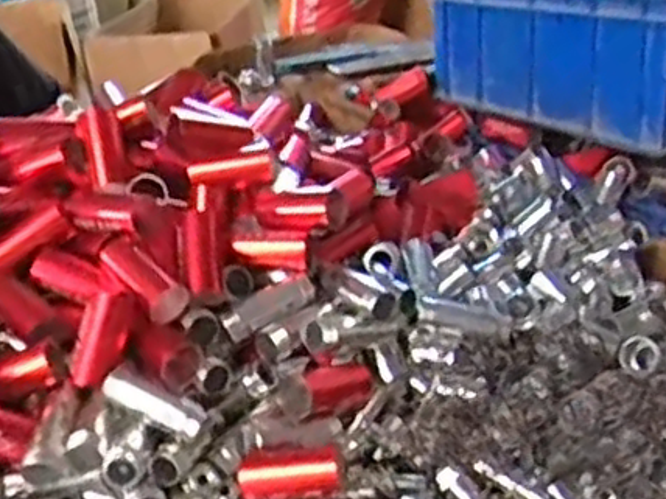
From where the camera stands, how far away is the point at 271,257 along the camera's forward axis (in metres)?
0.681

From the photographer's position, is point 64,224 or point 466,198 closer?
point 64,224

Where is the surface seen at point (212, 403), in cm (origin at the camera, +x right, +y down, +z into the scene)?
(-8.2, 10.5, 64.7)

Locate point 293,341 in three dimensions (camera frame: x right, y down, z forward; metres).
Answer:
(-0.027, 0.064, 0.660)

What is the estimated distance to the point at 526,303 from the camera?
0.761 m

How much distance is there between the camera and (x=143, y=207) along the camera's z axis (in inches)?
27.36

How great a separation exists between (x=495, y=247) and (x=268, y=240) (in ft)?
0.742

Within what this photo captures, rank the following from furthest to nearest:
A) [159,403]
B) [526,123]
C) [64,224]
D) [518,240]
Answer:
[526,123], [518,240], [64,224], [159,403]

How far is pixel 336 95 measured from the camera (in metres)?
1.285

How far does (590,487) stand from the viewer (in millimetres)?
606

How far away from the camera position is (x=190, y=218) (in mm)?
669

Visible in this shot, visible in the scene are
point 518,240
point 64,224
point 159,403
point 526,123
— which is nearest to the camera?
point 159,403

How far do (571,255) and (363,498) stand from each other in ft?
1.131

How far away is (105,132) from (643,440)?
44.1 cm

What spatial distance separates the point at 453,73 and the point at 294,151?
0.431m

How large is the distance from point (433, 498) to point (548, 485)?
0.078m

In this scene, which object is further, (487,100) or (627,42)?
(487,100)

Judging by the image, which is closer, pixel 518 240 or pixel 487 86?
pixel 518 240

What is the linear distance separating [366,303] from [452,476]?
13.4cm

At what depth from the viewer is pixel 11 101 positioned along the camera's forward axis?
1.428 m

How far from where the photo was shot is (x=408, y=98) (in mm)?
1159

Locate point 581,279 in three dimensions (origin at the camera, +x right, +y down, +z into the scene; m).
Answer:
(0.217, 0.026, 0.816)

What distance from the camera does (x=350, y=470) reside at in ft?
2.018
